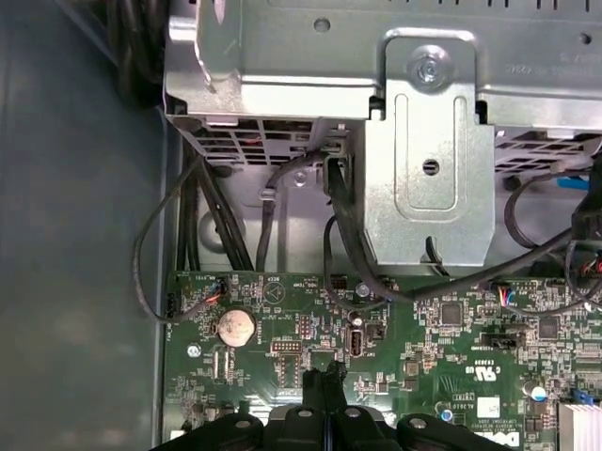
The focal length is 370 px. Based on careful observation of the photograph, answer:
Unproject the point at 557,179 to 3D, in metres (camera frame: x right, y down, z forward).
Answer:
(0.150, -0.030, 0.214)

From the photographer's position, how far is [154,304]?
19.8 centimetres

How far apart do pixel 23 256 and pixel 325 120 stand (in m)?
0.11

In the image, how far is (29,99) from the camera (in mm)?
99

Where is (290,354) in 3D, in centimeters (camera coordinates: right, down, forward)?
(-0.6, 7.1, 21.2)

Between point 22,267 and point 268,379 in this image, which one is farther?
point 268,379

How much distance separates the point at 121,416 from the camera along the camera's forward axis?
163 millimetres

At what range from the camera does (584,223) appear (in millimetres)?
169

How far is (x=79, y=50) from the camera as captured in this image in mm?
122

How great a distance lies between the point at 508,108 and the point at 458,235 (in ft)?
0.17

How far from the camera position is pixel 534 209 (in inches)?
9.27

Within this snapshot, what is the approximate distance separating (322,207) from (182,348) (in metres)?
0.12

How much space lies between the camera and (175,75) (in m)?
0.14

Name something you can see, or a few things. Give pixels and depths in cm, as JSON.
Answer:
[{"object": "grey metal drive cage", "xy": [428, 179], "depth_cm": 13.5}, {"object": "round coin-cell battery", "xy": [236, 325], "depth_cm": 20.5}]

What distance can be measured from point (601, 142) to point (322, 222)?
0.14 meters

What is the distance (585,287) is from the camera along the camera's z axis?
0.698ft

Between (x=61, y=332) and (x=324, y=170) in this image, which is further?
(x=324, y=170)

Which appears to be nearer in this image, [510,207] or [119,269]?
[119,269]
